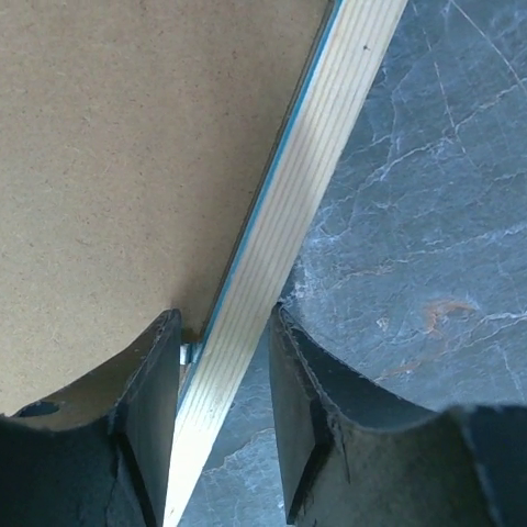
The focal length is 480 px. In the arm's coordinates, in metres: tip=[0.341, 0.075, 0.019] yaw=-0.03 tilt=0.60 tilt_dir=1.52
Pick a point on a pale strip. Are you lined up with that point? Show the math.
Pale strip: pixel (351, 81)
Spot straight below the gripper: (223, 309)
Error right in the picture: about 0.038 m
Error up in the picture: about 0.070 m
Picture right, in the arm's axes = (cos(yaw), sin(yaw)) = (cos(-0.03), sin(-0.03)) = (1.000, -0.030)
Picture up, in the arm's axes = (-sin(yaw), cos(yaw)) = (0.030, 1.000)
Move = error right * picture right + error up * picture up = 0.038 * (1.000, -0.030) + 0.070 * (0.030, 1.000) = (0.040, 0.069) m
Target = tip + move = (0.341, 0.075) + (0.040, 0.069) = (0.381, 0.144) m
Distance to move = sqrt(0.040^2 + 0.069^2) = 0.080 m
Lined up (within 0.02 m)? 0.080 >= 0.02, so no
